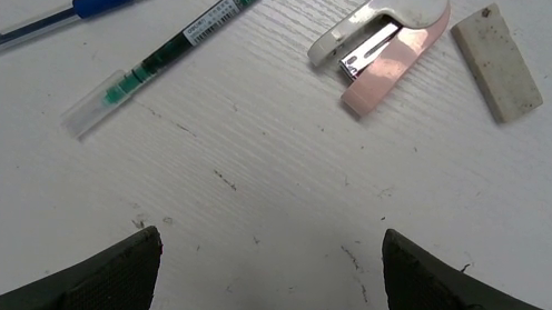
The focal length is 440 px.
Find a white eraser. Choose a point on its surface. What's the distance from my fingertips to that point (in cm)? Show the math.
Where the fingertips would meet: at (270, 238), depth ~ 14.9 cm
White eraser: at (482, 36), depth ~ 20.5 cm
Ahead = object depth - fingertip depth = 20.5 - 14.9 = 5.6 cm
Right of the fingertips ~ 9.8 cm
Down from the fingertips ~ -9.0 cm
Total distance = sqrt(ahead**2 + right**2 + down**2) = sqrt(5.6**2 + 9.8**2 + (-9.0)**2) = 14.4 cm
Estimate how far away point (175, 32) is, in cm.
22.8
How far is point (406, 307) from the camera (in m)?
0.118
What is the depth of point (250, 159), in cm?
23.4
